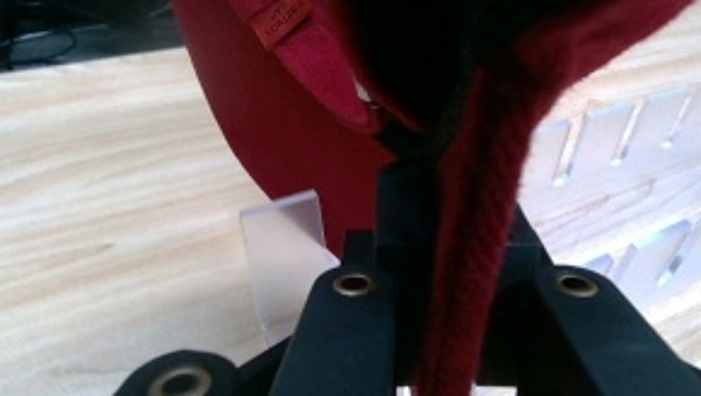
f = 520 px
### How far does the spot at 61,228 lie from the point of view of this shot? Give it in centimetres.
25.5 centimetres

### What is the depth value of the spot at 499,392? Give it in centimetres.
20.1 centimetres

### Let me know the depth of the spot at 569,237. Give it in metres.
0.257 metres

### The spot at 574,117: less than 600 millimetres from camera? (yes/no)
Yes

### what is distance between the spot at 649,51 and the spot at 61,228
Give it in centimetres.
42.8 centimetres

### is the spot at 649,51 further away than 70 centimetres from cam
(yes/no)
No

